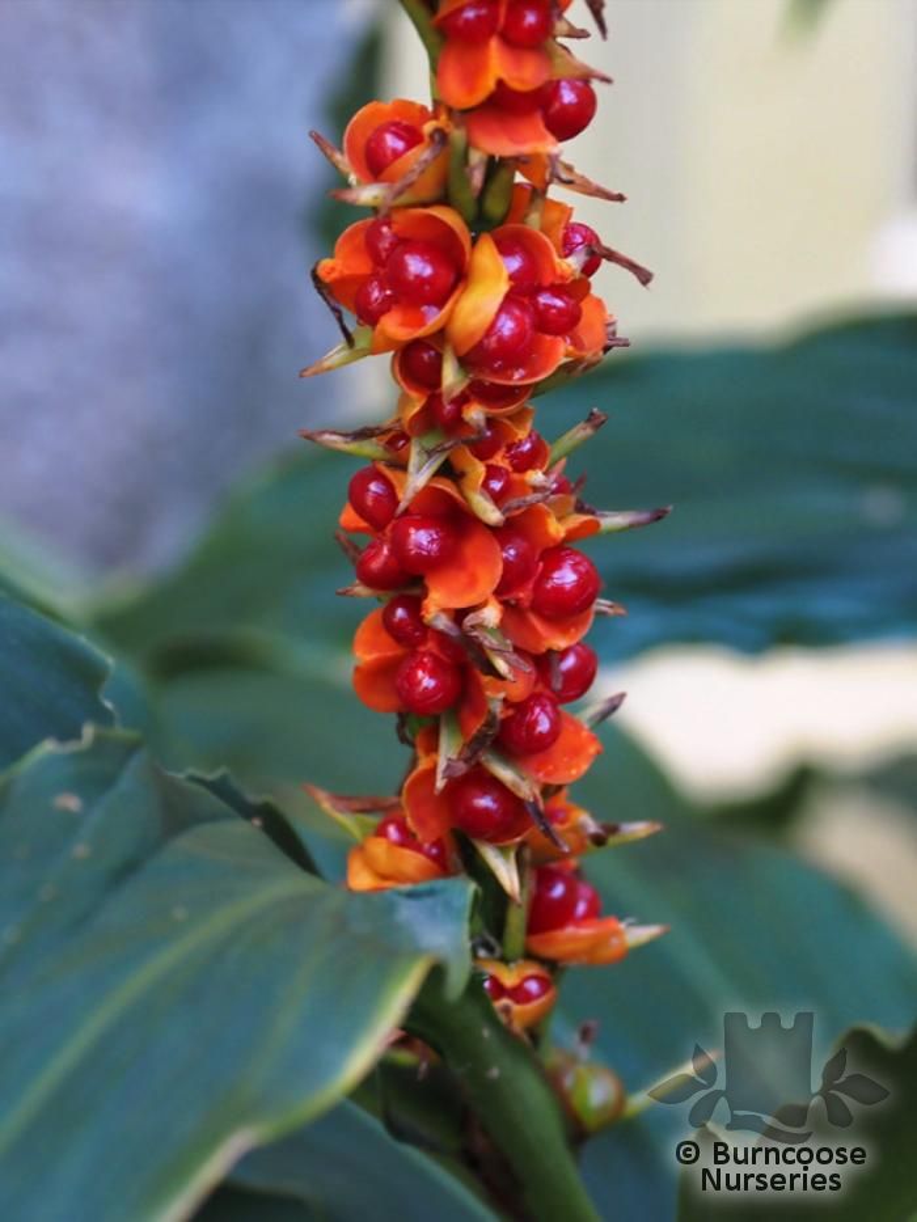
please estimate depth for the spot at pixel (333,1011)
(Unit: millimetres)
222
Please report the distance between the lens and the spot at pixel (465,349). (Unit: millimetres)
235
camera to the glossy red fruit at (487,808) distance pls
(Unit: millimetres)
251
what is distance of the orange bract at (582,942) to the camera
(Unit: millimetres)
266
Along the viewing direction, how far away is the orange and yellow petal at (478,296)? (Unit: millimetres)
233
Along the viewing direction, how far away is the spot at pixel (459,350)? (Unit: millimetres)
236
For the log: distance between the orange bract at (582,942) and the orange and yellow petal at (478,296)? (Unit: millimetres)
81
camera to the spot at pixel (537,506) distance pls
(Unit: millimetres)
248
